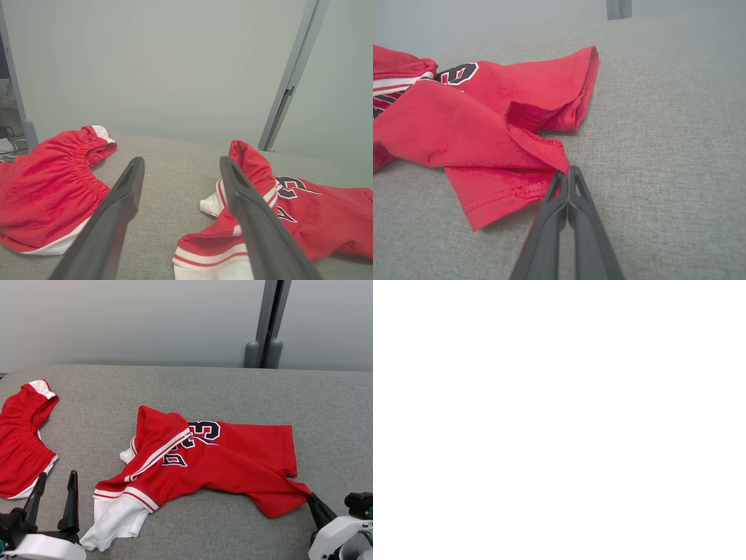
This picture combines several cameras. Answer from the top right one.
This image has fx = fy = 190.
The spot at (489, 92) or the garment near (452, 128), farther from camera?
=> spot at (489, 92)
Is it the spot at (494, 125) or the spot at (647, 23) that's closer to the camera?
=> spot at (494, 125)
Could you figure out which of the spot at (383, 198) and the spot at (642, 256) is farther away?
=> spot at (383, 198)
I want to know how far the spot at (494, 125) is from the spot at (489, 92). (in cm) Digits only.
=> 8.2
